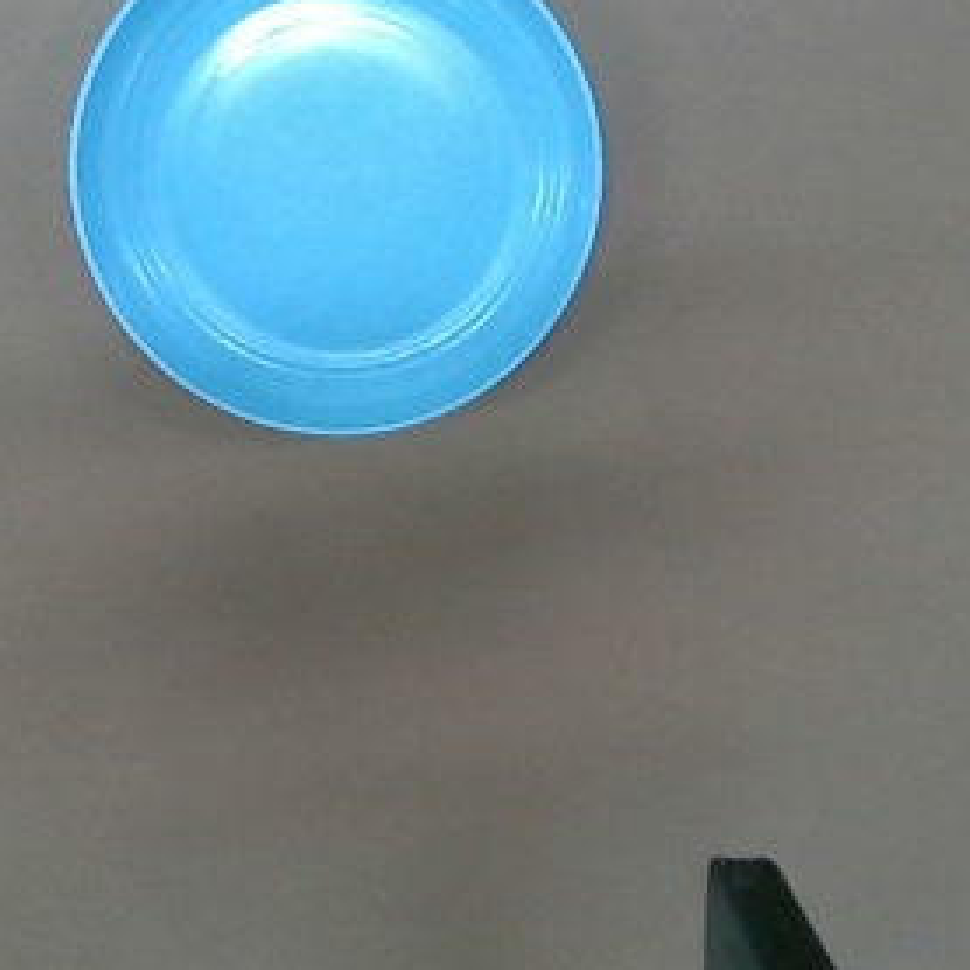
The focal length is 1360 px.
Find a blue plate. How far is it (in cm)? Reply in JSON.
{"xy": [334, 159], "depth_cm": 51.8}
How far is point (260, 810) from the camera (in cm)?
58.9
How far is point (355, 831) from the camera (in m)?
0.594
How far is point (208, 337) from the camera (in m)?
0.525
